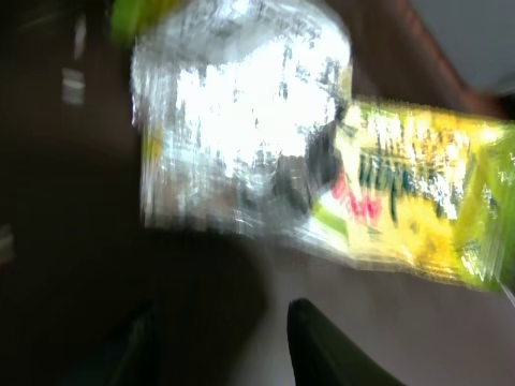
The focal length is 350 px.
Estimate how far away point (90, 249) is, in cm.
9.8
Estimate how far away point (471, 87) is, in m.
0.14
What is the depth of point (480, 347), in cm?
12.3
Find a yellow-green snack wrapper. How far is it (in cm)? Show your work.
Pixel: (420, 209)
Edge pixels: (411, 269), (439, 111)
Span in pixels = sqrt((439 - 411)^2 + (269 - 111)^2) = 160 px
True span: about 5.5 cm
Depth = focal length * true span / span in pixels = 350 * 5.5 / 160 = 12.0 cm
